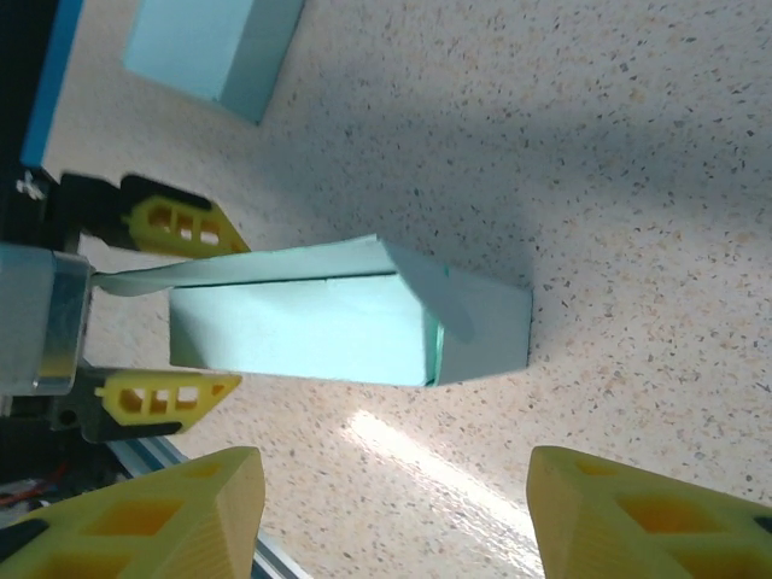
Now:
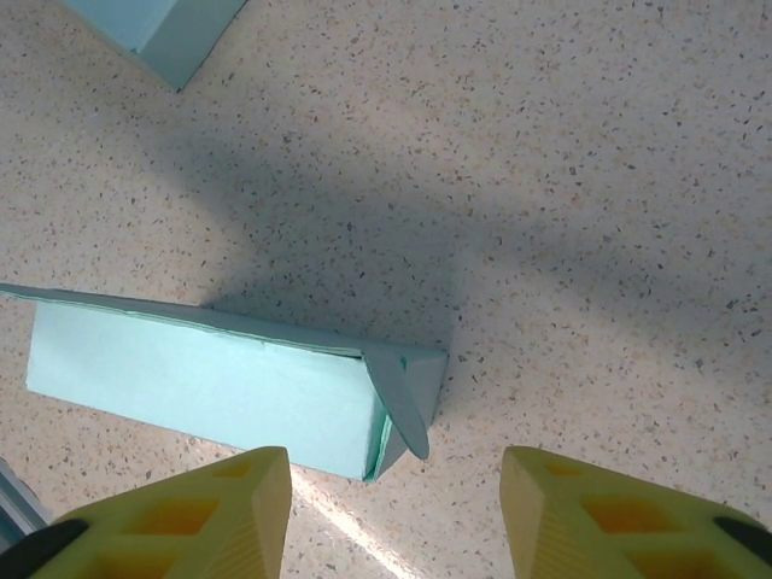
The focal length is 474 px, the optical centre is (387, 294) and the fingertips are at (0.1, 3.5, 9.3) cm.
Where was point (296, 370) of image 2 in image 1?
[356, 299]
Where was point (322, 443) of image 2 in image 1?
[389, 360]
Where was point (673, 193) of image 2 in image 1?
[749, 49]
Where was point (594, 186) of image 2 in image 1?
[651, 74]
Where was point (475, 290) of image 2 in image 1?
[547, 216]
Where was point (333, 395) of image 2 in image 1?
[389, 314]
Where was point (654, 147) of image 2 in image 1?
[714, 9]
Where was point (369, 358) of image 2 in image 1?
[403, 268]
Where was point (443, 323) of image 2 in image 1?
[522, 258]
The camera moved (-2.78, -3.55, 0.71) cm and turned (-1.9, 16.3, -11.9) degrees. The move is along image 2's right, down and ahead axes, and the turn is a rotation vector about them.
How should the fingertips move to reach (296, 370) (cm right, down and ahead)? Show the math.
Match in image 1: (356, 299)
Lens distortion: small
Corrected for the turn = (356, 299) rotated by (1.9, -16.3, 11.9) degrees = (216, 262)
Parallax in y = 262 - 370 = -108 px
Pixels from centre = 262 - 294 = -32 px
Depth = (focal length · move down - pixels from centre · move ahead) / parallax = (474 · (-3.55) - (-32) · 0.71) / (-108) = (-1682.7 - (-22.72)) / (-108) = -1659.98 / (-108) = 15.4 cm
Right of the camera = (x - centre x) · depth / focal length = (296 - 387) · 15.4 / 474 = -3.0 cm
Down from the camera = (y - centre y) · depth / focal length = (370 - 294) · 15.4 / 474 = 2.5 cm
From the fingertips = (right, down, depth) - fingertips = (-3.0, 2.5, 15.4) - (0.1, 3.5, 9.3) = (-3.1, -1.0, 6.1) cm
Between the fingers? no
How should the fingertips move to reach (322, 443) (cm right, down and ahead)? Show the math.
Match in image 1: (389, 360)
Lens distortion: small
Corrected for the turn = (389, 360) rotated by (1.9, -16.3, 11.9) degrees = (239, 331)
Parallax in y = 331 - 443 = -112 px
Pixels from centre = 331 - 294 = 37 px
Depth = (focal length · move down - pixels from centre · move ahead) / parallax = (474 · (-3.55) - 37 · 0.71) / (-112) = (-1682.7 - 26.27) / (-112) = -1708.97 / (-112) = 15.3 cm
Right of the camera = (x - centre x) · depth / focal length = (322 - 387) · 15.3 / 474 = -2.1 cm
Down from the camera = (y - centre y) · depth / focal length = (443 - 294) · 15.3 / 474 = 4.8 cm
From the fingertips = (right, down, depth) - fingertips = (-2.1, 4.8, 15.3) - (0.1, 3.5, 9.3) = (-2.2, 1.3, 6.0) cm
Between the fingers? no
